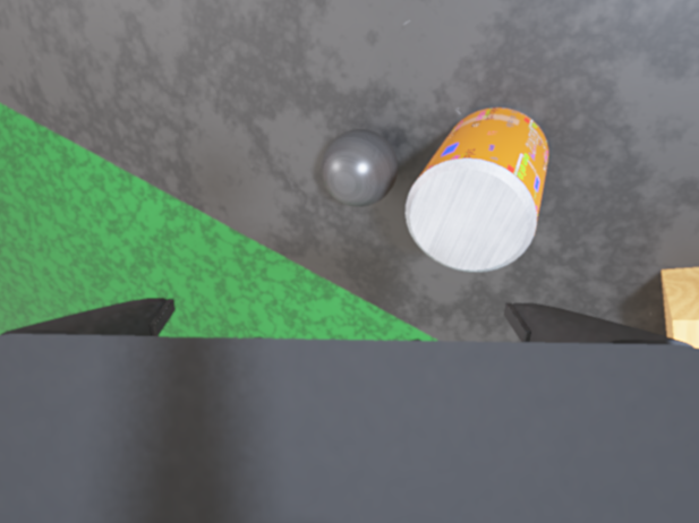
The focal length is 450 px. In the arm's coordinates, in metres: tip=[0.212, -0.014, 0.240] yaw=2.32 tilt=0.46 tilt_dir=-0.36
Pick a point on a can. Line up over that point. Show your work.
Can: at (480, 191)
Spot straight below the gripper: (474, 106)
Gap right in the picture ≈ 0.026 m
Gap up in the picture ≈ -0.015 m
Picture right, in the arm's axes = (cos(yaw), sin(yaw)) = (cos(2.32), sin(2.32)) = (-0.681, 0.732)
Picture up, in the arm's axes = (-sin(yaw), cos(yaw)) = (-0.732, -0.681)
Move = gap right × picture right + gap up × picture up = 0.026 × (-0.681, 0.732) + (-0.015) × (-0.732, -0.681) = (-0.007, 0.029) m
Goal = tip + move = (0.212, -0.014) + (-0.007, 0.029) = (0.205, 0.015) m
Length of the move = √((-0.007)² + 0.029²) = 0.030 m
Lined up before moving (within 0.02 m)? 0.030 ≥ 0.02, so no
